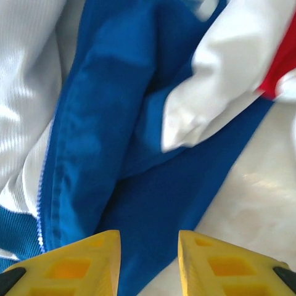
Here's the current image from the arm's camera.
[INFO] the zipper teeth at (38, 204) approach depth from the gripper tips: 71 millimeters
[INFO] fingertip-to-zipper teeth at (38, 204) lateral offset: 79 millimeters left
